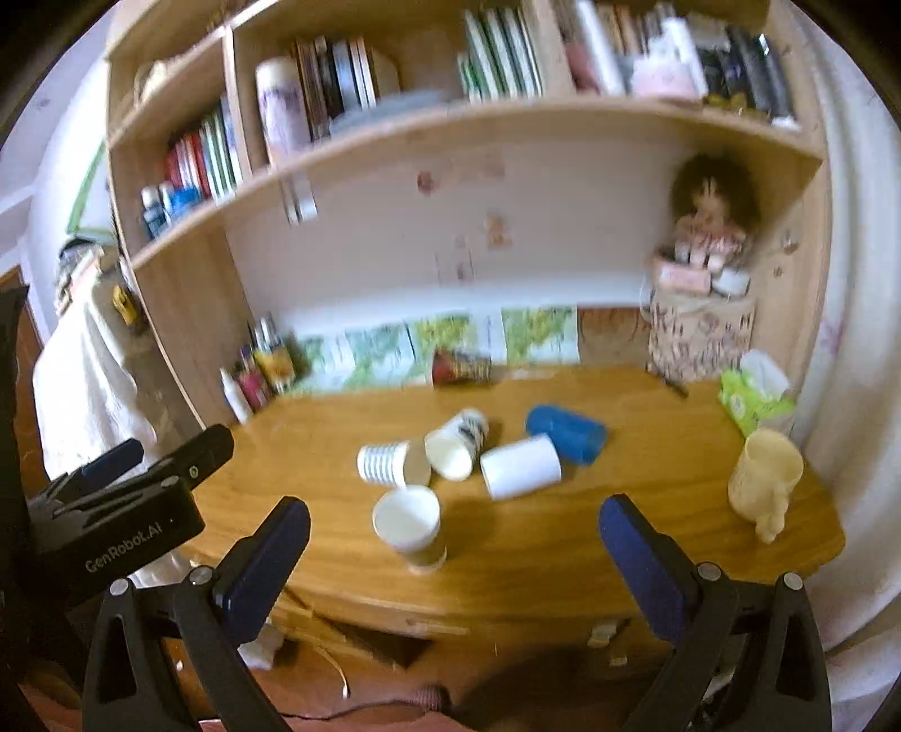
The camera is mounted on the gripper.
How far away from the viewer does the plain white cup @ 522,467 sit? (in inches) Looks like 15.8 in.
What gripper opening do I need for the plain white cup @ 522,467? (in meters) Around 0.065 m, I'd say.
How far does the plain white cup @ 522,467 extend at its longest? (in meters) 0.094 m, roughly.
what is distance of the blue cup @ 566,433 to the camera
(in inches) Close to 16.8 in.
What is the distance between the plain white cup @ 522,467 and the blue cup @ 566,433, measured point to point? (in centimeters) I'd say 7.6 cm.
